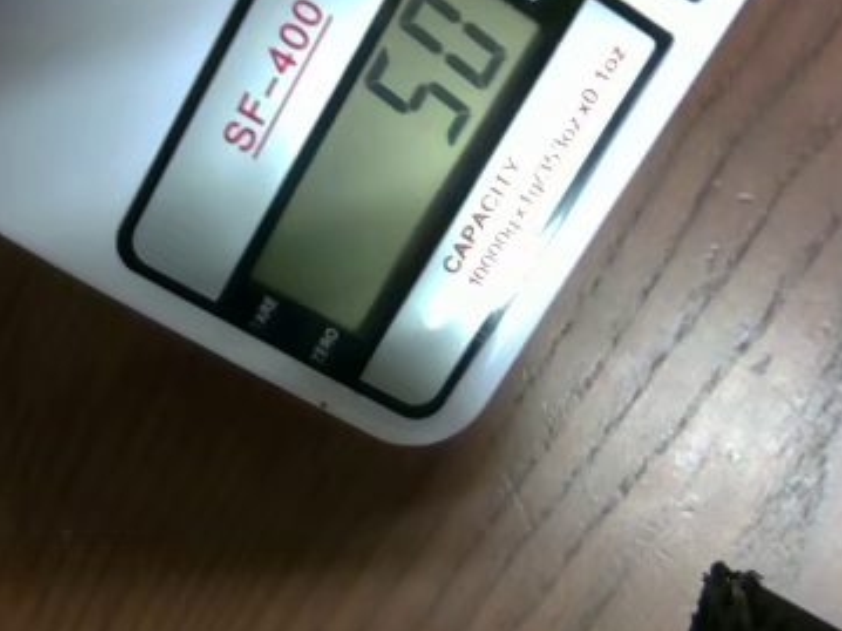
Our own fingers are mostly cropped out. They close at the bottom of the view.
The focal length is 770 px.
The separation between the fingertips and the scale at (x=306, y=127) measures 6.9cm.
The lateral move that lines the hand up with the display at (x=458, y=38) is 1.8cm right.
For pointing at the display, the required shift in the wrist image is up.
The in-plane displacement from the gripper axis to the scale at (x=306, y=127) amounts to 0.4cm left and 5.3cm up.
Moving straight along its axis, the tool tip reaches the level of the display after 4.8cm.
